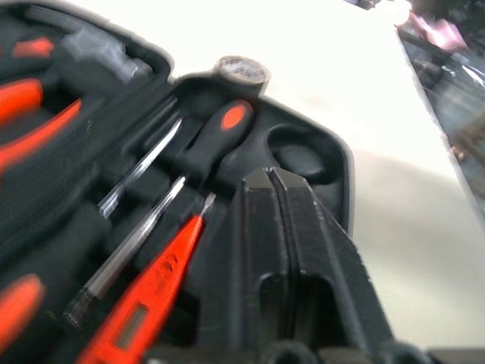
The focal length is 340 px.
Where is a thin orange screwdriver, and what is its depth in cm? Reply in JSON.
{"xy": [145, 292], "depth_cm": 13.1}
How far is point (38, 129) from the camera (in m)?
0.18
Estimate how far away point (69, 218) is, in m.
0.15
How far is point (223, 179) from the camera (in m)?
0.20
